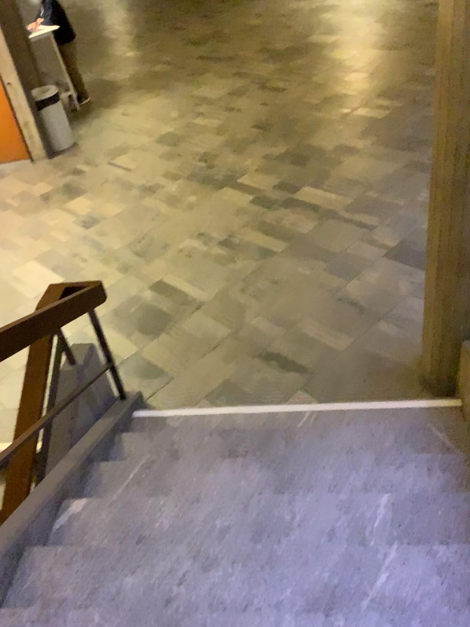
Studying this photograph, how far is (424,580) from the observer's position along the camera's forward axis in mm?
2014

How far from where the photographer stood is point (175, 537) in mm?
2374

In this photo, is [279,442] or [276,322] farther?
[276,322]

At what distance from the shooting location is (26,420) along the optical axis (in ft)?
9.62

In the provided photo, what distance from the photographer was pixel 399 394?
3.67 meters

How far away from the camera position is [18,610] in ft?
6.76

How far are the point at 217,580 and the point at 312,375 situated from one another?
6.53 feet

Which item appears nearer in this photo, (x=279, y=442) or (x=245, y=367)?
(x=279, y=442)

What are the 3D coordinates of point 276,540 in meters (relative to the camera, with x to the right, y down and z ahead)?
(0.16, 0.86, 2.27)

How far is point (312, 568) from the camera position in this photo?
2.10 meters

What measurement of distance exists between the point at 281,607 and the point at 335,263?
3385mm

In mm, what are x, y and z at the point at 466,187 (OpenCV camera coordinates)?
(1047, -569, 2698)

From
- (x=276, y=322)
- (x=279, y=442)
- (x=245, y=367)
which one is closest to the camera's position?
(x=279, y=442)

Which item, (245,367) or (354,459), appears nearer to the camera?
(354,459)

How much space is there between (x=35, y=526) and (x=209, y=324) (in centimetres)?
229

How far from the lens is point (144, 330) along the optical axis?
455 centimetres

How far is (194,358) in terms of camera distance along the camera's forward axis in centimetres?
423

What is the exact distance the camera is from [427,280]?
3.08 meters

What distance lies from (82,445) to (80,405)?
1.43ft

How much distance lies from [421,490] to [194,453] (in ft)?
3.79

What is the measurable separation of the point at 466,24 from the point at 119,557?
2.46m

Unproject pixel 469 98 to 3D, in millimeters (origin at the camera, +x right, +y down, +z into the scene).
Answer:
(971, -892, 2472)

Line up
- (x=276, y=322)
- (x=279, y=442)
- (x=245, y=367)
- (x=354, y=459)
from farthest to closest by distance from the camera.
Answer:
(x=276, y=322) → (x=245, y=367) → (x=279, y=442) → (x=354, y=459)
